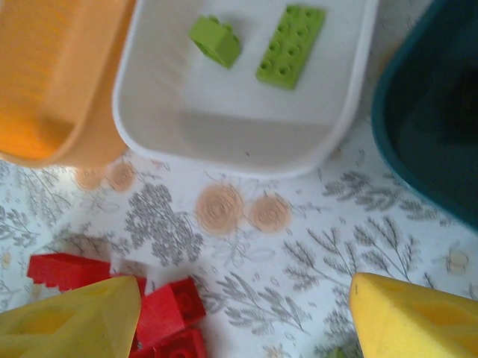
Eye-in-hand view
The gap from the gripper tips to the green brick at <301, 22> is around 205 millimeters.
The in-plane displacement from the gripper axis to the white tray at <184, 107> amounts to 49 millimeters to the left and 20 millimeters up.
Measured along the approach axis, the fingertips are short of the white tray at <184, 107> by 189 millimeters.
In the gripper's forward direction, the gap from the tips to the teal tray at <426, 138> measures 108 millimeters.
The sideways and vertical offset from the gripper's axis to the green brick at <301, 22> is 46 millimeters to the right and 86 millimeters up.
